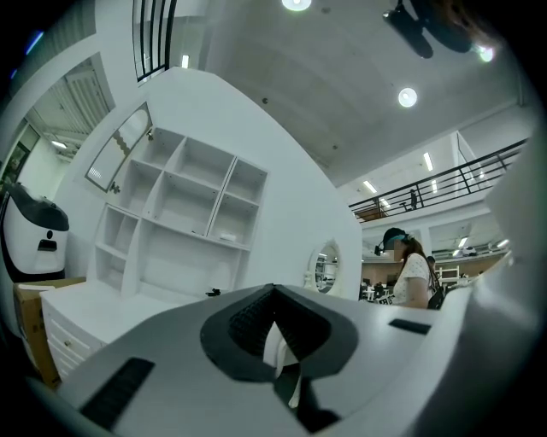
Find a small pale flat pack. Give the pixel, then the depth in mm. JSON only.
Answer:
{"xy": [226, 238], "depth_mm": 765}

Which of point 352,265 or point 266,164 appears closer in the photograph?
point 266,164

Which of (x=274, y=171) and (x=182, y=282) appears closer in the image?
(x=182, y=282)

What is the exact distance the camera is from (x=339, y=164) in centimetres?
459.0

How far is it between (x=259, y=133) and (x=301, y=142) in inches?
137.28

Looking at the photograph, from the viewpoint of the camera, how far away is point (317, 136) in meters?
3.859

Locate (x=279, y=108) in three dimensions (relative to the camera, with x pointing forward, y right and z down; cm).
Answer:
(322.9, 20.5, -339.3)

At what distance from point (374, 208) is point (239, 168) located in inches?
178.80

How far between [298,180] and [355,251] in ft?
4.905

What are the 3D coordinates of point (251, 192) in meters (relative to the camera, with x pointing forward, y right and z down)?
(1.185, -0.201, -0.255)

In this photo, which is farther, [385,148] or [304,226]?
[385,148]

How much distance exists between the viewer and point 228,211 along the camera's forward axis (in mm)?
1054

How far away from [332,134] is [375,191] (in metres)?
3.189

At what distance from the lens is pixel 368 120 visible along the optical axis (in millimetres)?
2760

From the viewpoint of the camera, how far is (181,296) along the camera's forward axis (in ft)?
2.447

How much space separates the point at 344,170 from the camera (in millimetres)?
4557

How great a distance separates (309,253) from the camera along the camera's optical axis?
4.532ft

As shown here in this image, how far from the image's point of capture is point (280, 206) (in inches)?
51.86
